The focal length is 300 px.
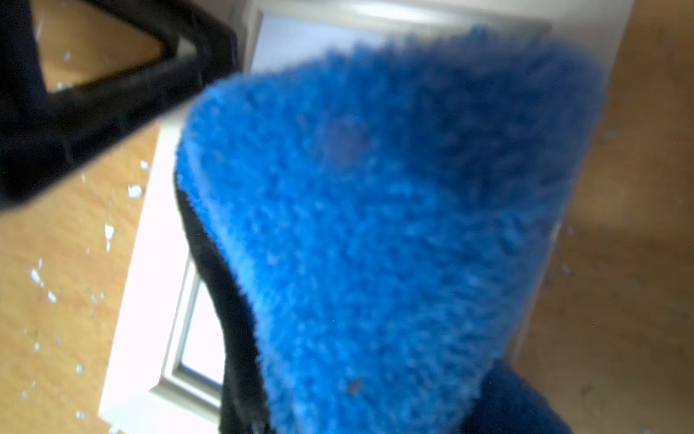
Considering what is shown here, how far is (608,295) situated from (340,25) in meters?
0.130

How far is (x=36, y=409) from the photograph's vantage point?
163 mm

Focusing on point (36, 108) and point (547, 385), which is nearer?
point (36, 108)

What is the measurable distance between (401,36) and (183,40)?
0.076 meters

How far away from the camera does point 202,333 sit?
5.33 inches

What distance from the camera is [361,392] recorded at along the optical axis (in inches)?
2.04

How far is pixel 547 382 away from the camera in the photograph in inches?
4.17

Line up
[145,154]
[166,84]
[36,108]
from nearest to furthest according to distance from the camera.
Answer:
[36,108] < [166,84] < [145,154]

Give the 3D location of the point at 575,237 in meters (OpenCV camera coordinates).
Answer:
(0.077, 0.006, 0.103)

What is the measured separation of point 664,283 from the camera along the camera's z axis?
0.098 meters

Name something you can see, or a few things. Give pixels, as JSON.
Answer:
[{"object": "cloth", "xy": [373, 227]}]

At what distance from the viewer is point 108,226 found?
0.482 ft

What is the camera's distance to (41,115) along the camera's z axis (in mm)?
64

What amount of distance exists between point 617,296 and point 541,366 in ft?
0.107

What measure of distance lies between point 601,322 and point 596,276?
0.014 m

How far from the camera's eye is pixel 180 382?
0.138 meters

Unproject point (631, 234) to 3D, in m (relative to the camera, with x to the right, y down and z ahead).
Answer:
(0.092, 0.005, 0.099)

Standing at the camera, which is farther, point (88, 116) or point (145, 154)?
point (145, 154)
